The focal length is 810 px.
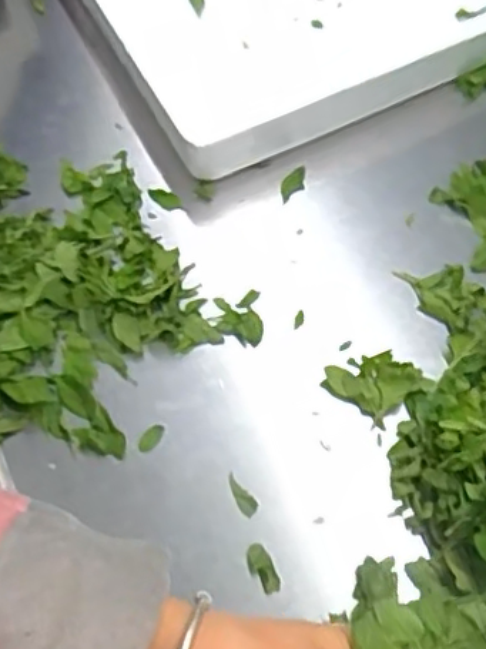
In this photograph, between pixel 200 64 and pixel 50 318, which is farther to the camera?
pixel 200 64

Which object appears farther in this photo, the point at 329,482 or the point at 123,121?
the point at 123,121

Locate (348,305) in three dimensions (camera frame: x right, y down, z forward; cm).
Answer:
(8.6, -1.5, 65.4)

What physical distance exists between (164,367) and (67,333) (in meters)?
0.085

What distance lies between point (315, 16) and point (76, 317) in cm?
37.3

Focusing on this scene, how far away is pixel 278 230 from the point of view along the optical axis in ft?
2.276

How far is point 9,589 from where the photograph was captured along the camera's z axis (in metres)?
0.346

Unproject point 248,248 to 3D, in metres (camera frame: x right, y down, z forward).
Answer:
(0.005, -0.064, 0.684)

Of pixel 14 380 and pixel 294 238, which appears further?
pixel 294 238

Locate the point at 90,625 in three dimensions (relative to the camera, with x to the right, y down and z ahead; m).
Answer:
(-0.066, 0.131, 0.352)

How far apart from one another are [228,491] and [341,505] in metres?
0.083

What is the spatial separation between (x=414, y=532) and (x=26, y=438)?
0.295m

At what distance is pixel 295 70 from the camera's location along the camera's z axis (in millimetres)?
747

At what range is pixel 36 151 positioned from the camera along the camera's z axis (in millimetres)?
732

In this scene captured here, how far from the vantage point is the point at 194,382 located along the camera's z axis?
2.052 ft

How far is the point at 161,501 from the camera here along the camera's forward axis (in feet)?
1.927

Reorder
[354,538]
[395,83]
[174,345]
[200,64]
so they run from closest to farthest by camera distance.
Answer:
[354,538] → [174,345] → [395,83] → [200,64]

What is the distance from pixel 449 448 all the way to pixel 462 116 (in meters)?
0.365

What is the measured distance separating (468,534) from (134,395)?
0.874ft

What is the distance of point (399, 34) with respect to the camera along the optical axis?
0.752 m

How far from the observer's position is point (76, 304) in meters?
0.642

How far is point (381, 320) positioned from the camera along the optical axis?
647 mm

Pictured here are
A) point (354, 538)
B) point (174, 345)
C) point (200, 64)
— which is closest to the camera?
point (354, 538)
